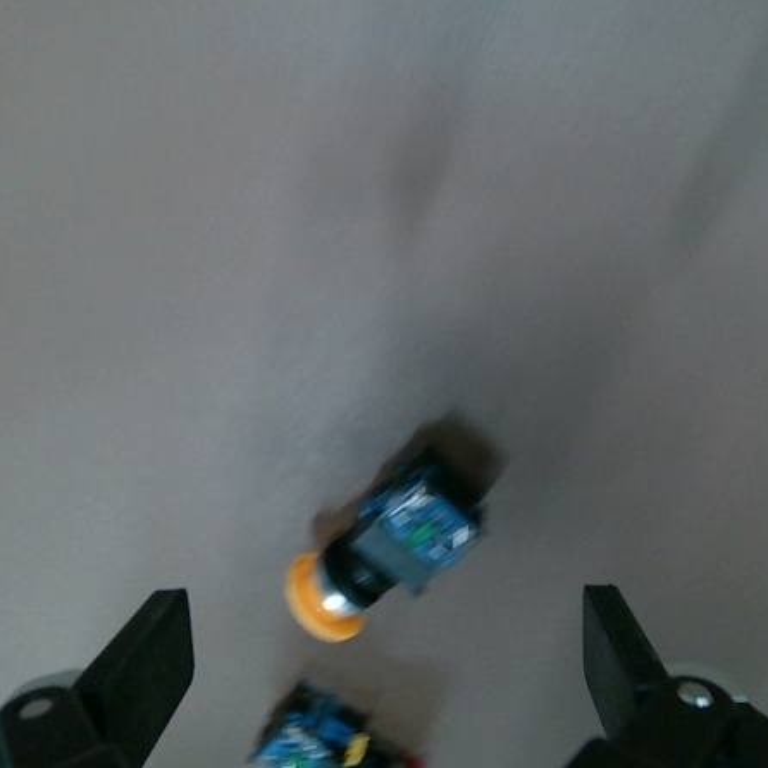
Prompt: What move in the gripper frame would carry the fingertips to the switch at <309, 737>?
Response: Left 4.3 cm; down 12.7 cm; forward 12.1 cm

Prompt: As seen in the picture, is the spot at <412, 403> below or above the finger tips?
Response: Above

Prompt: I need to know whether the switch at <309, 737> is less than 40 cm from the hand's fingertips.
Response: Yes

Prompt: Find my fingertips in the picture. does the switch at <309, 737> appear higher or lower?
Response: Lower

